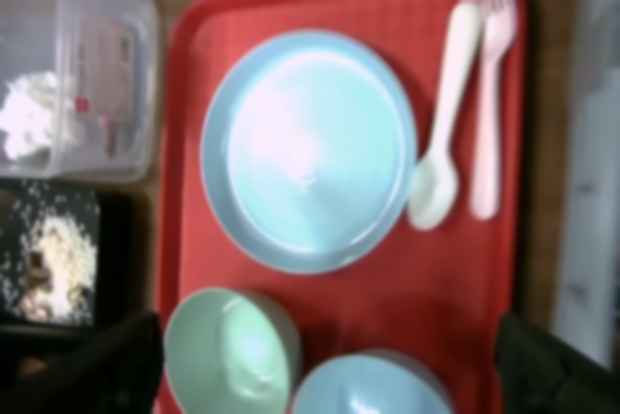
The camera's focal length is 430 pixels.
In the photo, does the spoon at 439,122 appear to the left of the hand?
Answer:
No
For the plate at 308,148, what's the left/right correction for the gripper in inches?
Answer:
To be in line with the plate at 308,148, the fingertips should slide 0.7 in left.
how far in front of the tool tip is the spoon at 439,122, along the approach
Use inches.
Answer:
In the pointing direction, the distance still to close between the jaws and the spoon at 439,122 is 8.4 in.
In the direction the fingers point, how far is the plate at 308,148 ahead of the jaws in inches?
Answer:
Only counting the approach direction, the plate at 308,148 is forward of the fingertip plane by 10.0 in.
